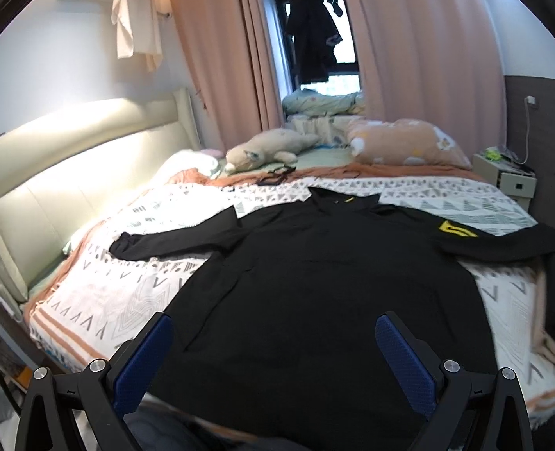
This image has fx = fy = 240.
Prompt: Compute the depth of the plush toy @ column 266, row 148 in camera coordinates. I need it in millimetres.
Response: I'd say 1338 millimetres.

Prompt: In three-dimensional space, how far apart are the plush toy @ column 266, row 148 and the peach pillow @ column 403, row 142, in millimetres?
Response: I'd say 740 millimetres.

Prompt: What's the camera's distance to the peach pillow @ column 403, row 142, in millimetres?
Response: The depth is 1041 millimetres.

Prompt: What is the distance between the camera and point column 119, row 111, in millimetres?
Response: About 1055 millimetres.

Prompt: depth of point column 280, row 251
I need it in millimetres.
Response: 568 millimetres, roughly.

Prompt: How much distance separates the camera from point column 448, row 176, in millimetres?
Response: 863 millimetres.

Prompt: Tell me which of point column 276, row 364 and point column 232, row 54 is more distant from the lens.
Response: The farther one is point column 232, row 54.

Prompt: how far apart point column 448, row 176 and point column 321, row 51
I need it in millimetres.
Response: They're about 1470 millimetres apart.

